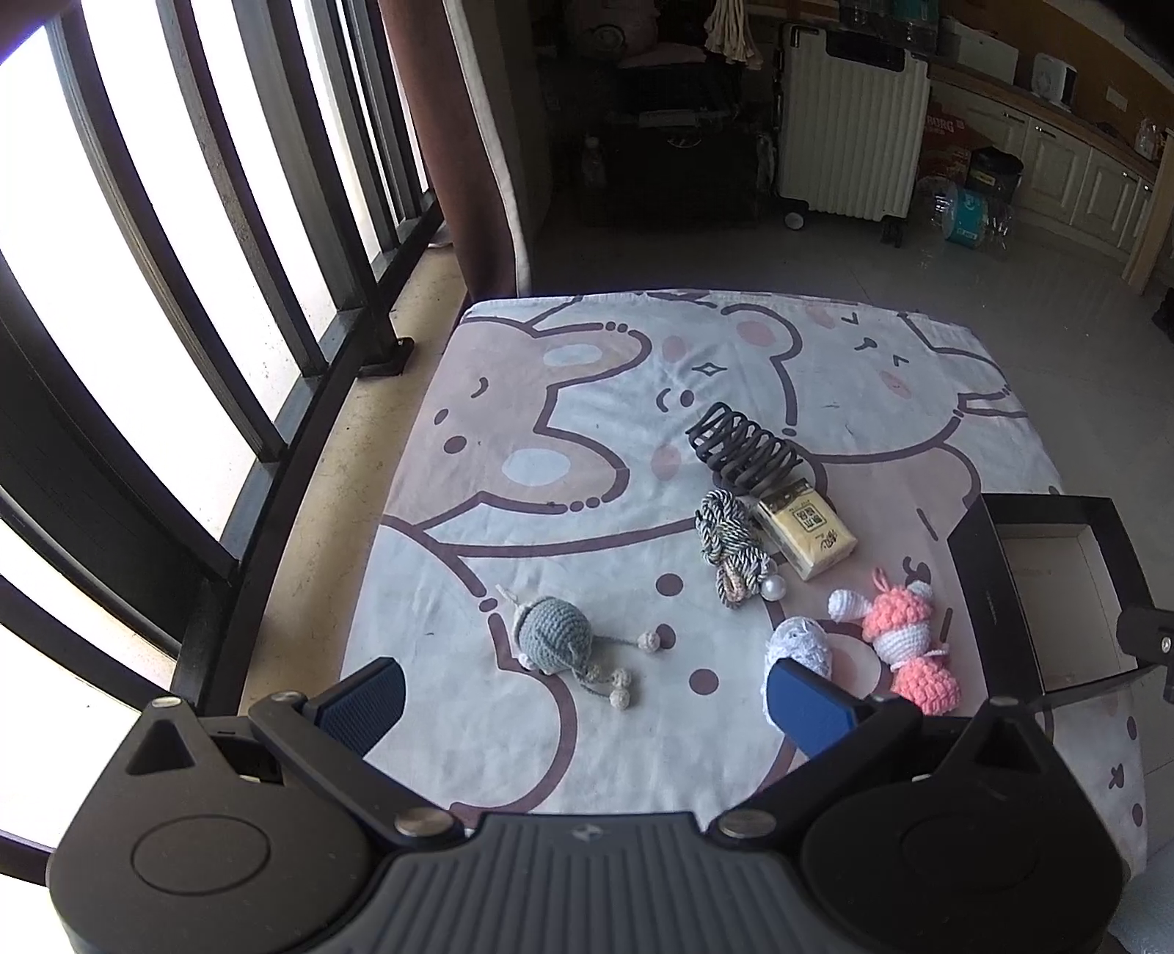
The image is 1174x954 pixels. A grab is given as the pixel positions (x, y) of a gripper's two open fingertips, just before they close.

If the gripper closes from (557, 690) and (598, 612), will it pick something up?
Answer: Yes

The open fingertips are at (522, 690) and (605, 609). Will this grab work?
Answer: Yes

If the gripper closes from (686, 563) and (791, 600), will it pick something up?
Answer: Yes

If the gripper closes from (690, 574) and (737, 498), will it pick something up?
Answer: No

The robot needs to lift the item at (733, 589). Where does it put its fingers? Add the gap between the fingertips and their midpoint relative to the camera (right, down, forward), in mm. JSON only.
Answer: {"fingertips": [[695, 539], [790, 595]], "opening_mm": 90, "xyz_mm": [125, 25, 424]}

